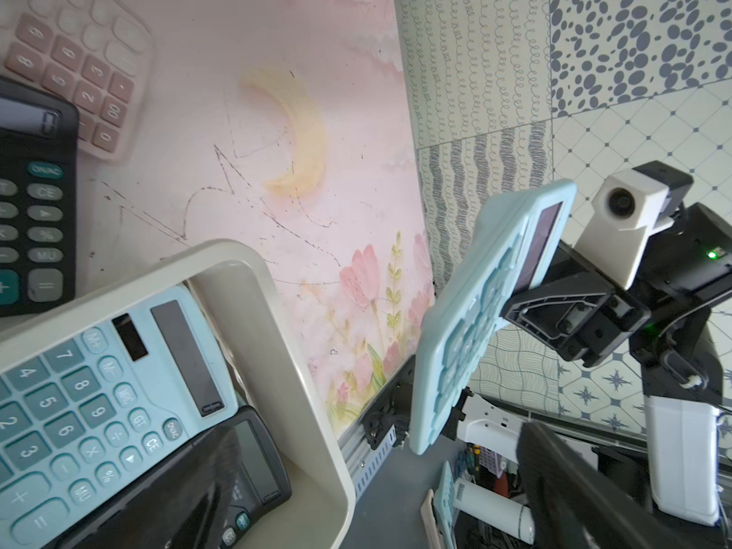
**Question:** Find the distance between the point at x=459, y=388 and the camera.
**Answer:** roughly 19.2cm

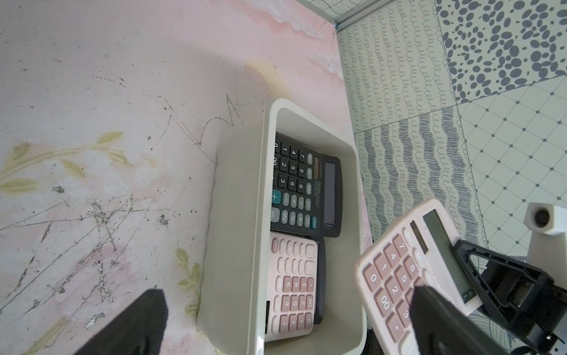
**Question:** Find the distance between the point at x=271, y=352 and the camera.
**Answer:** roughly 32.3cm

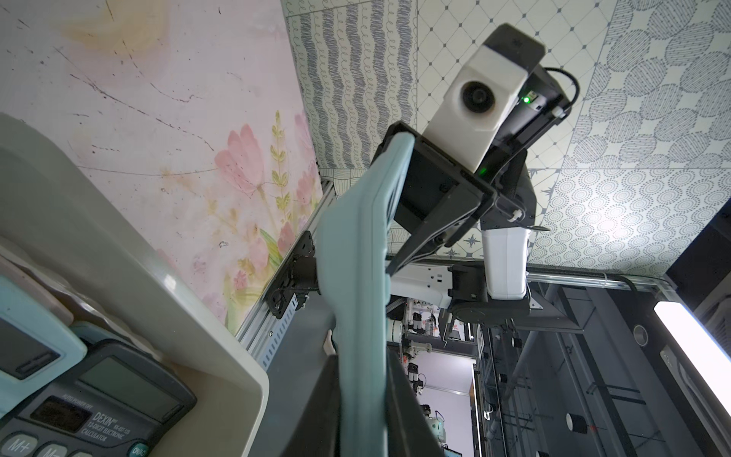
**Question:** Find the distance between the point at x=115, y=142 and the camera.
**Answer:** roughly 25.1cm

